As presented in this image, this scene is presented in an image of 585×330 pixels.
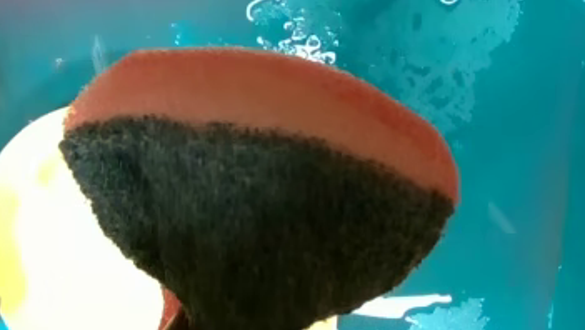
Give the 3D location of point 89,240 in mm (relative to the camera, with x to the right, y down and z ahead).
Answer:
(-107, 40, 277)

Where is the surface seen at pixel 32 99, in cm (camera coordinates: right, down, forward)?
(-13.0, -3.3, 25.7)

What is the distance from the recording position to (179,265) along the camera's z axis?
7.6 centimetres

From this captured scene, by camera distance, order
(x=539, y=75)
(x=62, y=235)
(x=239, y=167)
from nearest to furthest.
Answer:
(x=239, y=167)
(x=539, y=75)
(x=62, y=235)

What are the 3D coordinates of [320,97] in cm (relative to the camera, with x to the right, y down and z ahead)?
(0.4, -0.9, 7.6)

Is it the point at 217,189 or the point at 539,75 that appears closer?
the point at 217,189

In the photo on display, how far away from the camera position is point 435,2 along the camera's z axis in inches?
8.25

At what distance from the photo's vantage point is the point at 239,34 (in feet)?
0.745

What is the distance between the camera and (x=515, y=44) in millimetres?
210

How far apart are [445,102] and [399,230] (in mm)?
156

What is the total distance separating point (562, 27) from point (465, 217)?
84mm

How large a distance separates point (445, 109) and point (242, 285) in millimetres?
168

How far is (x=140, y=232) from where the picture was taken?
0.076 m

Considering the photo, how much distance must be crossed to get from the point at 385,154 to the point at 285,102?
0.015 meters

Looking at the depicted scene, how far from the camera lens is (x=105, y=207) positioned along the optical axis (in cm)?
7.7

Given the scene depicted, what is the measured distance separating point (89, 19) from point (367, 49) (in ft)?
0.412

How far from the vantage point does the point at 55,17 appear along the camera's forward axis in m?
0.239

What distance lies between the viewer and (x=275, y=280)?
0.076 meters

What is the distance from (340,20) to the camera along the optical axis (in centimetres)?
21.8

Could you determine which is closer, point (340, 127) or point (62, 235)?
point (340, 127)

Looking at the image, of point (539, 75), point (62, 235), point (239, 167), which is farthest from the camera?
point (62, 235)

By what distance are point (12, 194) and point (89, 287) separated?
6.5cm
